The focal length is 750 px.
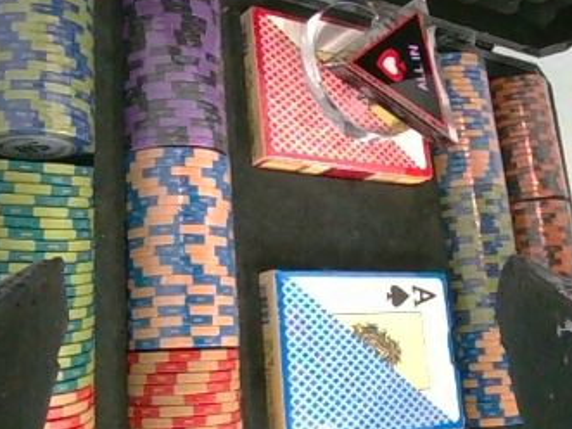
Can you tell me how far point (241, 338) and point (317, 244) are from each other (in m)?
0.05

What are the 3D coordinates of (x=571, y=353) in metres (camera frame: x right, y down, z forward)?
(0.042, 0.021, 0.111)

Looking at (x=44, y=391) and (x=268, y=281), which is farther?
(x=268, y=281)

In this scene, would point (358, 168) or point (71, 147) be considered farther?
point (358, 168)

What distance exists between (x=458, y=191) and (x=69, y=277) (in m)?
0.19

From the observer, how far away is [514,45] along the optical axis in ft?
1.32

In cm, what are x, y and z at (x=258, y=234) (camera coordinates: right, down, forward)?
(-1.0, 0.7, 28.2)

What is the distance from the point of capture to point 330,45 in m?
0.31

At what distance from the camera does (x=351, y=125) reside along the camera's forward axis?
1.016 ft

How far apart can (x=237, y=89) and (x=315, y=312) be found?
0.299 ft

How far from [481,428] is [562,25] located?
8.83 inches

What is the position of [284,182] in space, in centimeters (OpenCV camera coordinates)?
(-0.1, -1.3, 29.4)

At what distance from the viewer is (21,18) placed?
23.0cm

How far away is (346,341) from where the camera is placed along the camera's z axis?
28.4 cm

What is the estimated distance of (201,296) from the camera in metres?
0.24

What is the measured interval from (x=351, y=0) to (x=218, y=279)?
0.15 m

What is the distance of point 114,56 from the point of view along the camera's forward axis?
0.854 feet

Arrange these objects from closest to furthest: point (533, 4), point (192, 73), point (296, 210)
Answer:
point (192, 73) < point (296, 210) < point (533, 4)

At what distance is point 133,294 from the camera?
24.4 centimetres

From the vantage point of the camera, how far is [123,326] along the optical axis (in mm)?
243

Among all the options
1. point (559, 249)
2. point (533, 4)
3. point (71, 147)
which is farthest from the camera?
point (533, 4)

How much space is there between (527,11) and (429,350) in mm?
204

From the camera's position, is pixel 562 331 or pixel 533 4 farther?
pixel 533 4
